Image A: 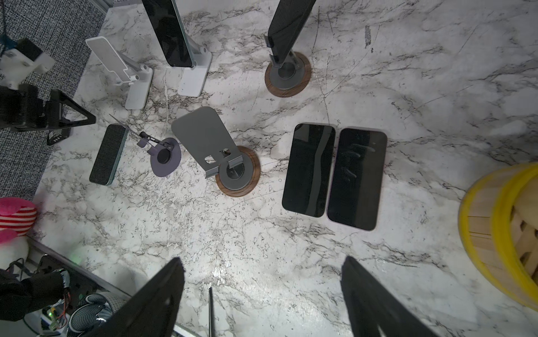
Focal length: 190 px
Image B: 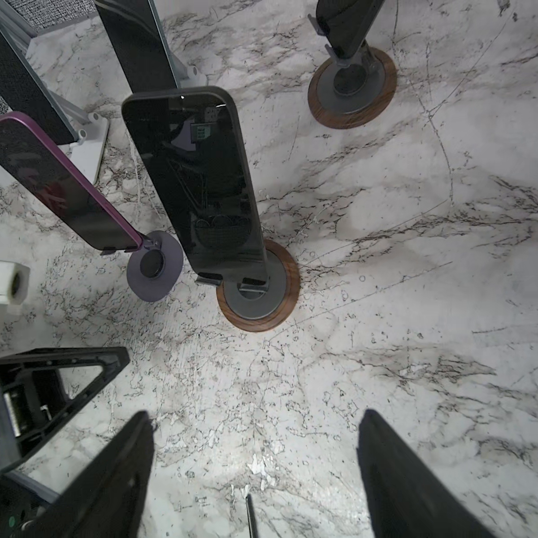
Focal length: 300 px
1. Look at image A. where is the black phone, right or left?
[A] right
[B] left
B
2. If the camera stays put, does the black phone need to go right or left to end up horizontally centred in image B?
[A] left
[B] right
B
